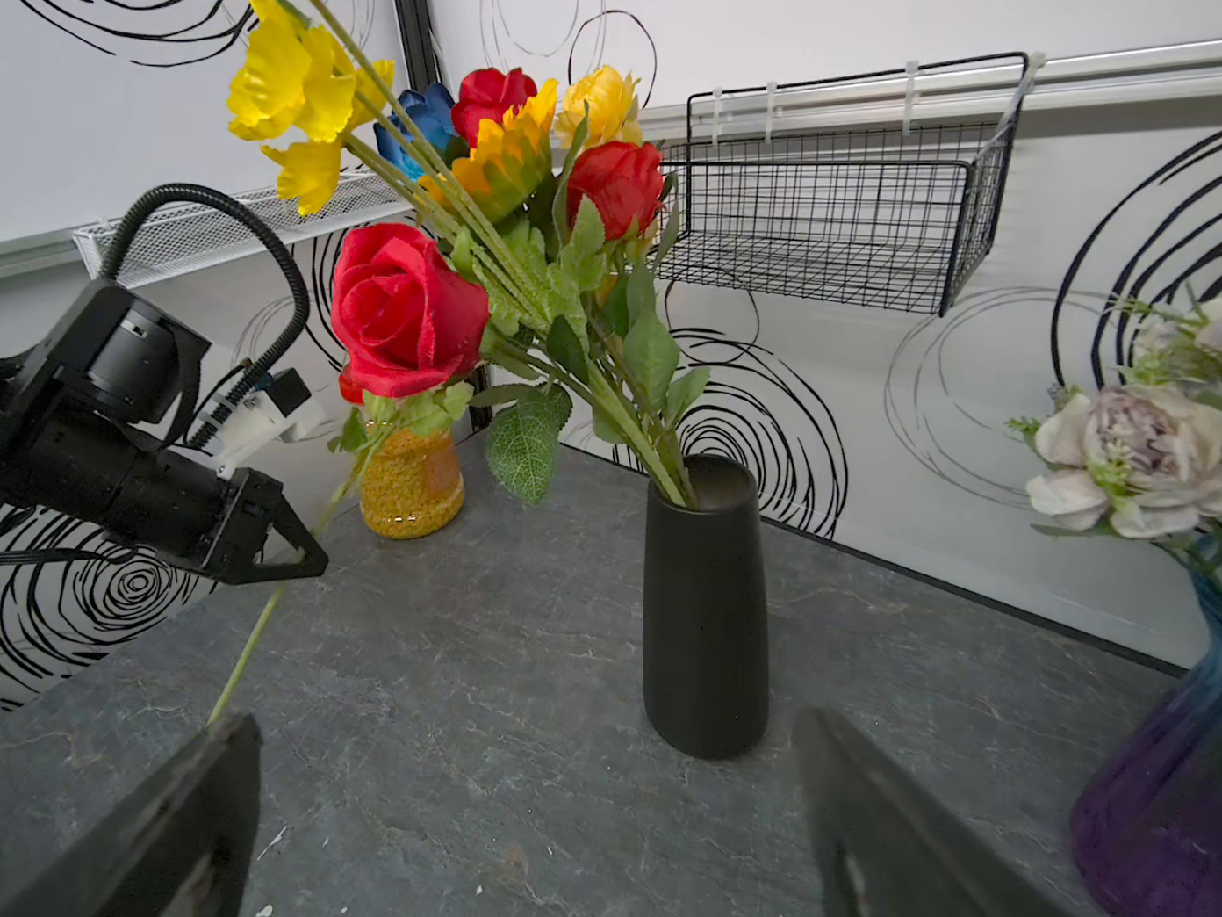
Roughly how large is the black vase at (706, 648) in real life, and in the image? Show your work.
Actual span ≈ 21.4 cm
Endpoints: (706, 456), (706, 758)
Span in the image = 758 − 456 = 302 px
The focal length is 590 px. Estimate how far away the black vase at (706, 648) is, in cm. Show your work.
Depth = focal length × actual span ÷ span in the image = 590 × 21.4 ÷ 302 = 41.8 cm
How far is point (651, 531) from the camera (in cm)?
40.9
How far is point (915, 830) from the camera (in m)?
0.07
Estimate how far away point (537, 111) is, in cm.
29.8
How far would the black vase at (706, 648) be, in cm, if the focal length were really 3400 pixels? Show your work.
Depth = focal length × actual span ÷ span in the image = 3400 × 21.4 ÷ 302 = 240.9 cm
